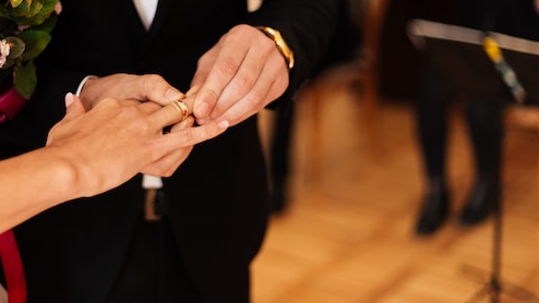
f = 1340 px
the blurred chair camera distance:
416 cm
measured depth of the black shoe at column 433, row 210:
372 cm
